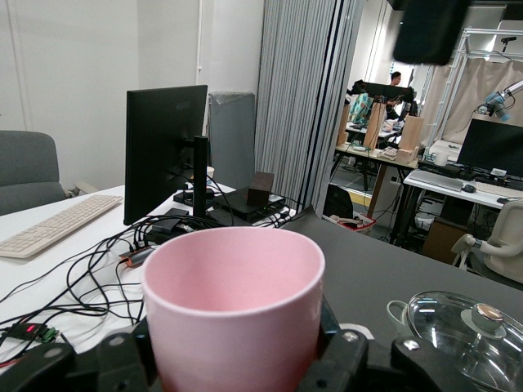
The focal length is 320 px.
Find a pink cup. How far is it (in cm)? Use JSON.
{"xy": [233, 293], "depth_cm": 15.2}
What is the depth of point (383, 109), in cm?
270.5
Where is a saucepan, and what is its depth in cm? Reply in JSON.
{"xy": [482, 339], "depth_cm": 52.9}
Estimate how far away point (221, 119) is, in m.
2.313
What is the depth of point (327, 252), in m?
1.054
